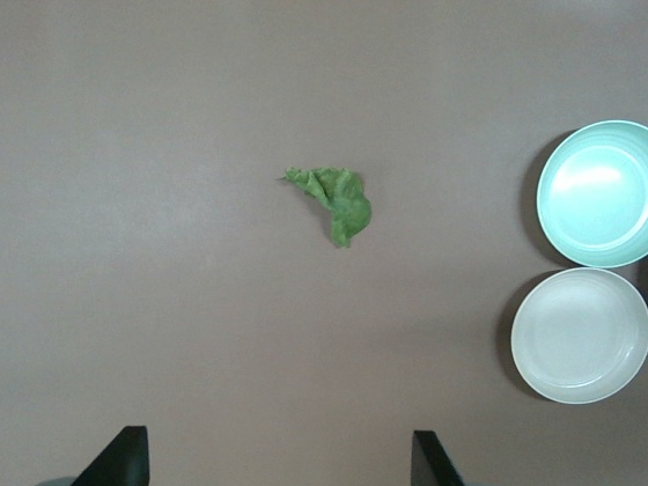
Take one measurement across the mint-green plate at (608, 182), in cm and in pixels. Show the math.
True span ~ 19.6 cm
Opposite edges: (606, 122), (606, 266)
Apparent span = 266 - 122 = 144 px
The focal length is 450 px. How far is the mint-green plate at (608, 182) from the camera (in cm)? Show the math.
Distance from the camera = focal length * true span / apparent span = 450 * 19.6 / 144 = 61.2 cm
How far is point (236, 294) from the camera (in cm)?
65.0
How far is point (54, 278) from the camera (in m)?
0.648
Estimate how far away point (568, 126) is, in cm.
61.8
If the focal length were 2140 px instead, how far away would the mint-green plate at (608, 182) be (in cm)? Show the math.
Distance from the camera = focal length * true span / apparent span = 2140 * 19.6 / 144 = 291.3 cm
